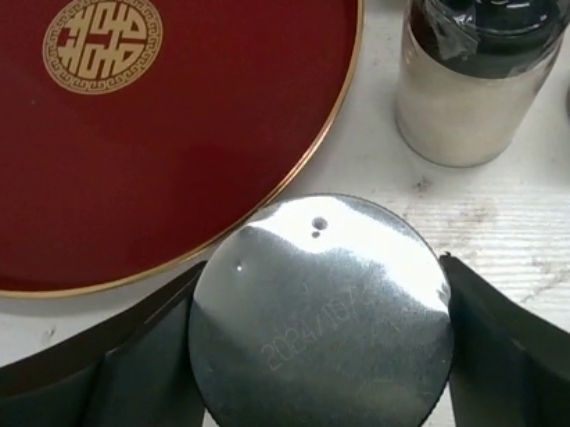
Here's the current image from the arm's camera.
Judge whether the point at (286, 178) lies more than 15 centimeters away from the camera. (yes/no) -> yes
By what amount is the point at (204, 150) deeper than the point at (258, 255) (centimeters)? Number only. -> 17
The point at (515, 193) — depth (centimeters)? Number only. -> 27
